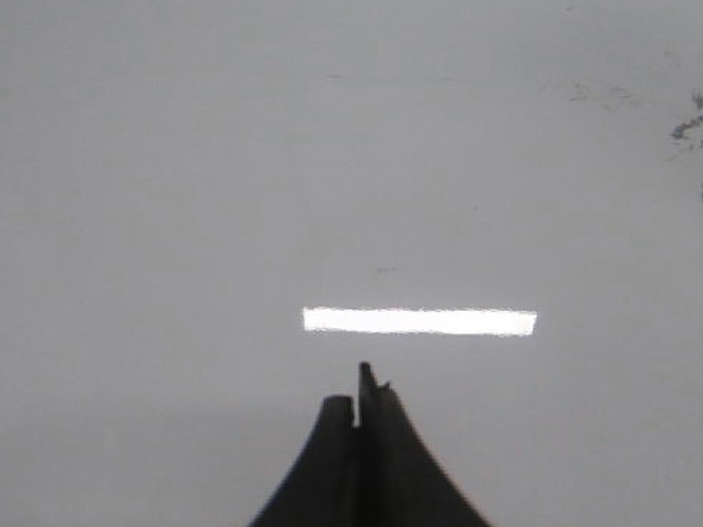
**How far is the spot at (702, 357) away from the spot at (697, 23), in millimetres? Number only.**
164

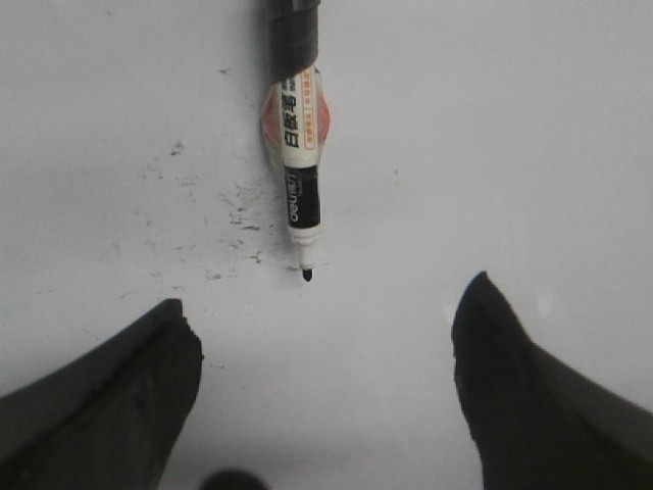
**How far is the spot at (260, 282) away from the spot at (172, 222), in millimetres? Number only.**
53

